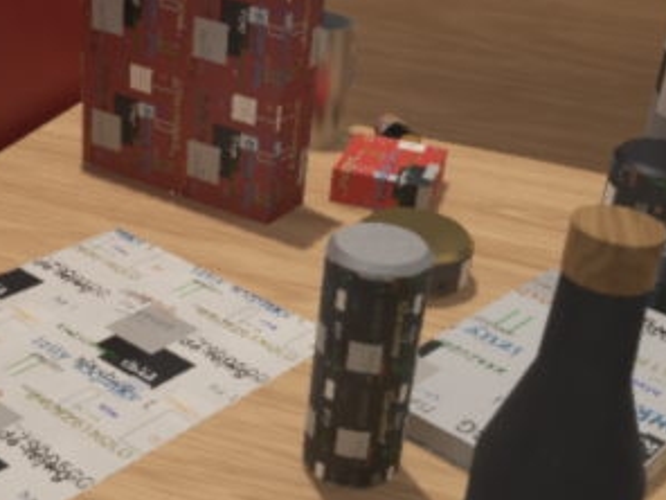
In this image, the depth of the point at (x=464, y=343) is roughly 69.8 cm.
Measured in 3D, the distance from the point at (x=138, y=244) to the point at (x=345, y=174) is 18.5 cm.
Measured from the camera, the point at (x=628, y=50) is 120.7 cm away.
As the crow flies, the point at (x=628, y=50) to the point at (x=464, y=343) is 62.2 cm.
